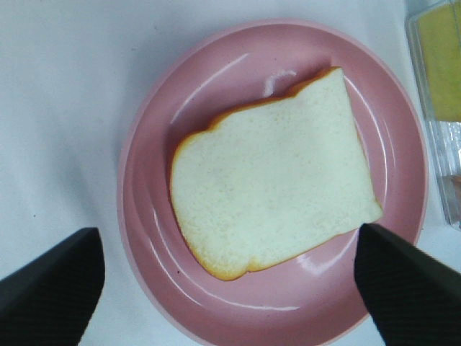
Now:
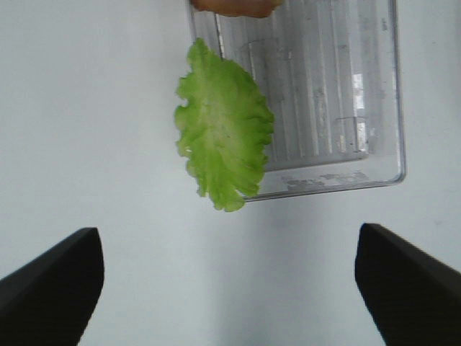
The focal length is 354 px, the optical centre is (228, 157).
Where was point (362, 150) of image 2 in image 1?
out of view
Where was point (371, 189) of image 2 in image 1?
out of view
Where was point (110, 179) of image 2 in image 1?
out of view
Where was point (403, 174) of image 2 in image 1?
out of view
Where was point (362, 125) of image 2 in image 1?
out of view
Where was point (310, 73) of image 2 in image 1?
out of view
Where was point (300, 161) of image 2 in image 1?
out of view
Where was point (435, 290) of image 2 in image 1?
on the gripper
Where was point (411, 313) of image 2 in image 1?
on the gripper
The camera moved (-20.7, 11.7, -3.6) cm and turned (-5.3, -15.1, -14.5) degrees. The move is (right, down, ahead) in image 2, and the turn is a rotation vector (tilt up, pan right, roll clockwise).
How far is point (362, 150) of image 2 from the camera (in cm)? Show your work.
In image 1: out of view, so can't triangulate
Depth ~ 29.7 cm
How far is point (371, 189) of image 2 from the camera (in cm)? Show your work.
In image 1: out of view, so can't triangulate
Depth ~ 30.3 cm
